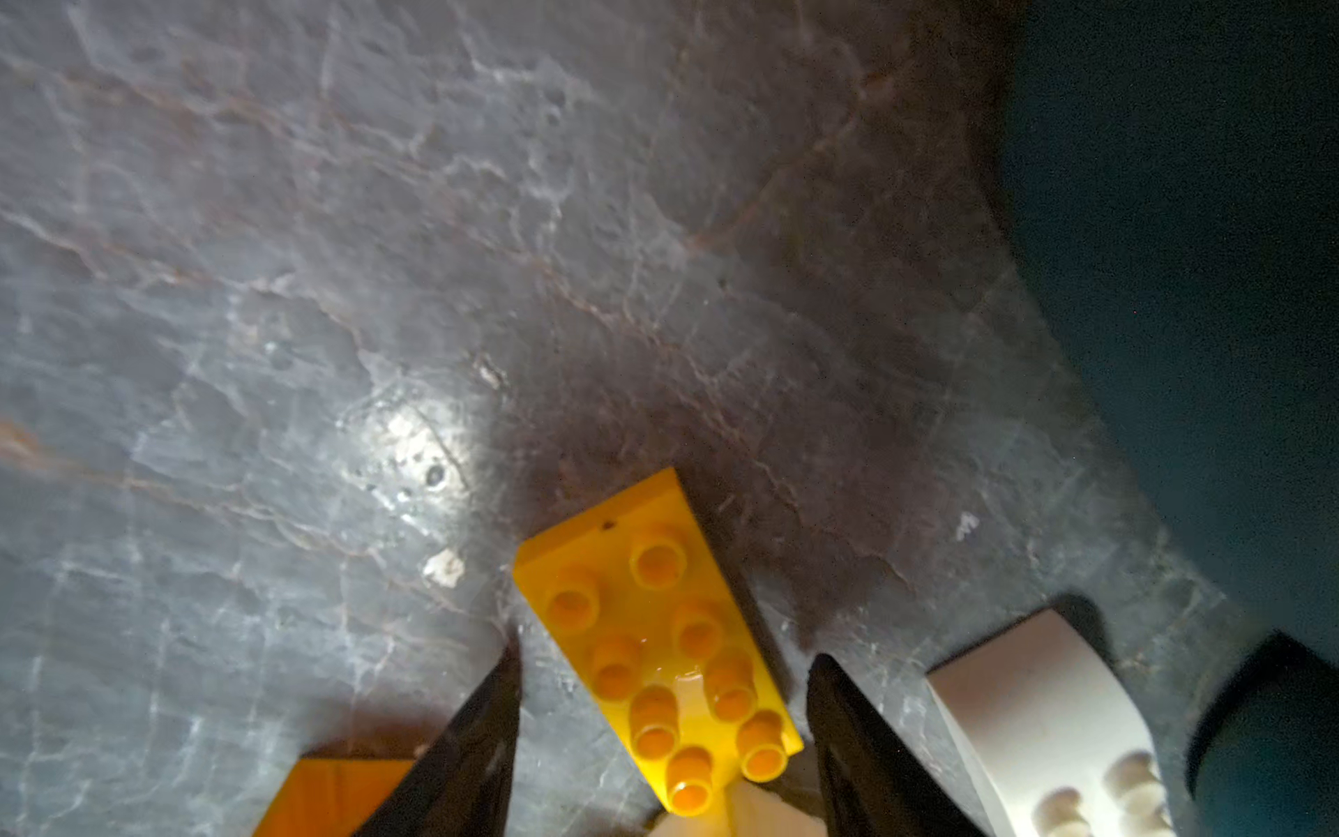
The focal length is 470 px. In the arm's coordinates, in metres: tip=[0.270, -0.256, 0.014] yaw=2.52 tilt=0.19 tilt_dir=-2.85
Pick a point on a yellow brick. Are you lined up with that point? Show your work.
Yellow brick: pixel (621, 582)
Where the gripper would land: (660, 687)
Error right in the picture ≈ -0.007 m
Error up in the picture ≈ 0.027 m
Picture right, in the arm's axes = (cos(yaw), sin(yaw)) = (cos(2.52), sin(2.52)) = (-0.813, 0.582)
Picture up, in the arm's axes = (-sin(yaw), cos(yaw)) = (-0.582, -0.813)
Move = error right × picture right + error up × picture up = -0.007 × (-0.813, 0.582) + 0.027 × (-0.582, -0.813) = (-0.010, -0.026) m
Goal = tip + move = (0.270, -0.256) + (-0.010, -0.026) = (0.260, -0.282) m
Distance to move = √((-0.010)² + (-0.026)²) = 0.028 m
Lined up (within 0.02 m)? 0.028 ≥ 0.02, so no
